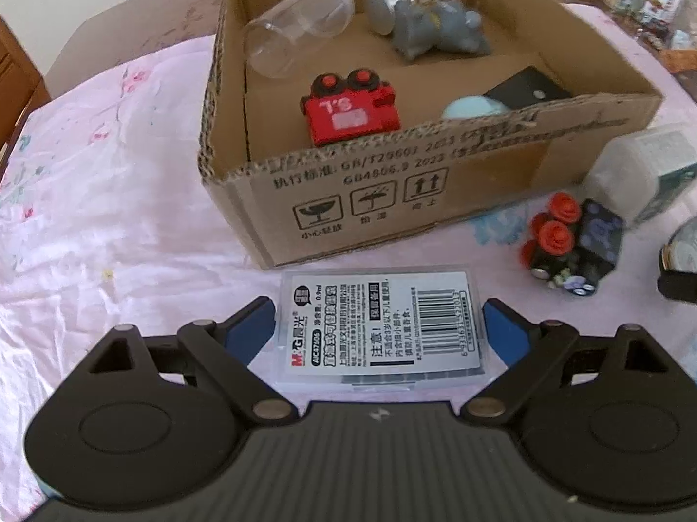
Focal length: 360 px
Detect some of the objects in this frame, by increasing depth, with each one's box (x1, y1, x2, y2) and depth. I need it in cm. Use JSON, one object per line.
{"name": "black rectangular object", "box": [575, 199, 624, 278], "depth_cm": 16.6}
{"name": "light blue round object", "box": [442, 96, 510, 119], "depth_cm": 20.0}
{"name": "black rectangular object", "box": [484, 66, 573, 110], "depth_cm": 23.0}

